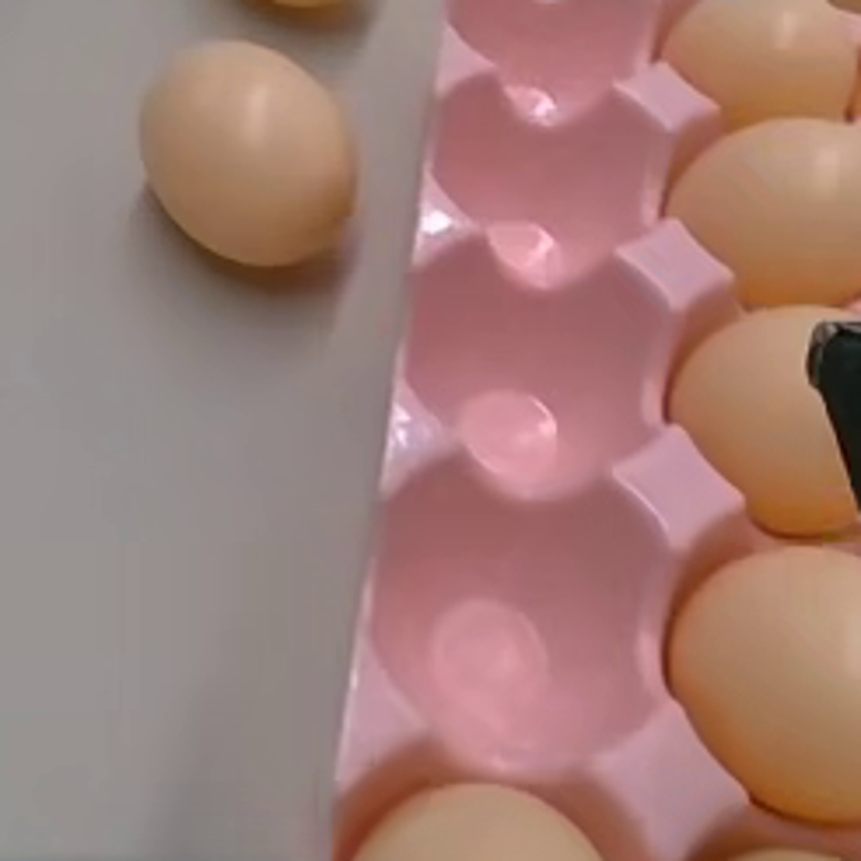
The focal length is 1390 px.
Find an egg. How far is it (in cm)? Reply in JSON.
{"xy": [789, 666], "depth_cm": 19.3}
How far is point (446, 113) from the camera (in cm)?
27.0
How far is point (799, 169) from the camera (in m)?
0.253
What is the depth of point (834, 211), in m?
0.248
